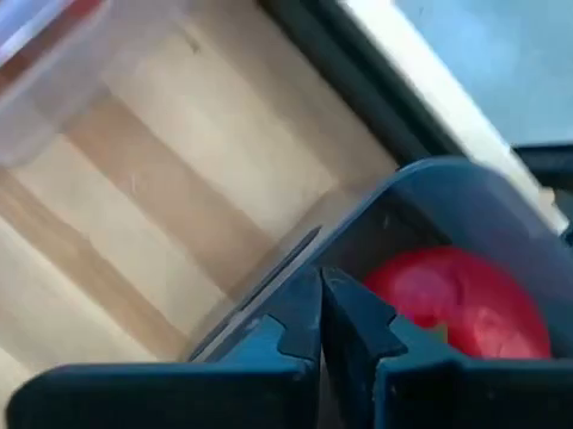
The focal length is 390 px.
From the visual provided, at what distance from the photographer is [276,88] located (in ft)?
0.556

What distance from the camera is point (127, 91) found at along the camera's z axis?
163 mm

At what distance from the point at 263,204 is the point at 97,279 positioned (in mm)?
82

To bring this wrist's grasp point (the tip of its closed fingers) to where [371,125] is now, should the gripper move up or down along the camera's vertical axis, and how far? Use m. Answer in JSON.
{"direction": "up", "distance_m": 0.059}

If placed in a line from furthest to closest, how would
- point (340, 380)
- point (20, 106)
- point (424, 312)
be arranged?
point (20, 106), point (424, 312), point (340, 380)

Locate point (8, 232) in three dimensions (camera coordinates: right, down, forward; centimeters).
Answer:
(-12.1, 0.8, 16.8)

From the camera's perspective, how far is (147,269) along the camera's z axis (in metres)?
0.175

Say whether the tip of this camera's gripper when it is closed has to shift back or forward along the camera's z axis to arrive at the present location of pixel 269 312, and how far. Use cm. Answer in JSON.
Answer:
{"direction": "back", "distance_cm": 3.5}

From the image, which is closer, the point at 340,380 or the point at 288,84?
the point at 340,380

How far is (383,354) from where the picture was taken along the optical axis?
2.38 inches

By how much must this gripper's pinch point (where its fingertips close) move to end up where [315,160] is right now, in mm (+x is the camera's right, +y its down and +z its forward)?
(2, -44, 66)

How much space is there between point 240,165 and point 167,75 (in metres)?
0.048

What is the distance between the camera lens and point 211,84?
166 mm

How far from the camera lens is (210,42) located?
0.538 ft

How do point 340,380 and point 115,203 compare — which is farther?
point 115,203

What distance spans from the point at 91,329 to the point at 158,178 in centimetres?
7.7

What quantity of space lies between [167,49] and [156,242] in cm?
8.3

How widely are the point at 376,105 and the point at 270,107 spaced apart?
4.6 cm

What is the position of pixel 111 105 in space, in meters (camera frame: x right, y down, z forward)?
(-0.074, -0.046, 0.164)

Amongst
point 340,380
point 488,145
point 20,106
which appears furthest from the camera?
point 488,145

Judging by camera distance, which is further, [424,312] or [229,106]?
[229,106]

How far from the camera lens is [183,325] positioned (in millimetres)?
179

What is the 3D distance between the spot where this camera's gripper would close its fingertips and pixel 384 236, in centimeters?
7.4

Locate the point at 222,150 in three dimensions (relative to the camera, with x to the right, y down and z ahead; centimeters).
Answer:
(-2.8, -2.8, 17.1)

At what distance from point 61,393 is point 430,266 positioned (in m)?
0.112

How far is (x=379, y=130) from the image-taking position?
171 millimetres

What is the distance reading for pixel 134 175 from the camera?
169mm
